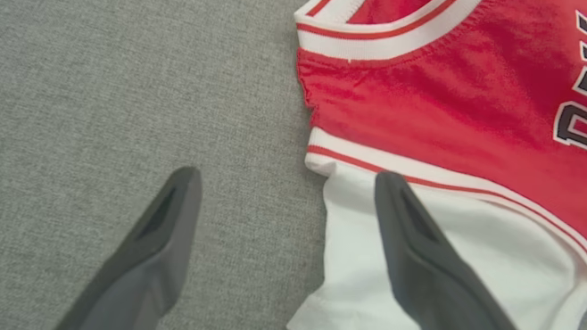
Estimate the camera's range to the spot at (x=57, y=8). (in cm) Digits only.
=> 19.6
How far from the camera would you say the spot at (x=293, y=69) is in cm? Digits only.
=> 22.2
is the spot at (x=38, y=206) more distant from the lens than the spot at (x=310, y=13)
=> no
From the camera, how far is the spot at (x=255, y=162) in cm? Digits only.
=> 18.9
